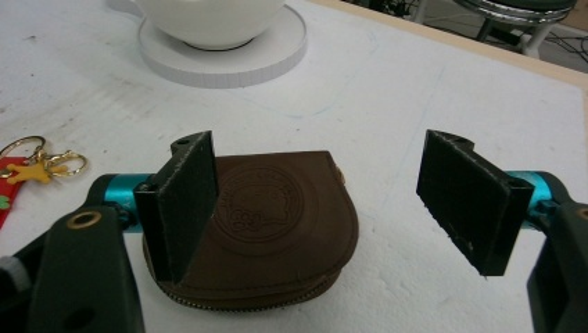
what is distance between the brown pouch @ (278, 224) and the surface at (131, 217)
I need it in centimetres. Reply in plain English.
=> Approximately 8.6 cm.
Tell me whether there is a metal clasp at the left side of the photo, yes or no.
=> Yes, there is a gold-coloured metal clasp at the left side.
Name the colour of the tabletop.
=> The tabletop is white.
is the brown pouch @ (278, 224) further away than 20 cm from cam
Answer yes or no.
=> No.
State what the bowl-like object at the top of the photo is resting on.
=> It is resting on a round, flat disc.
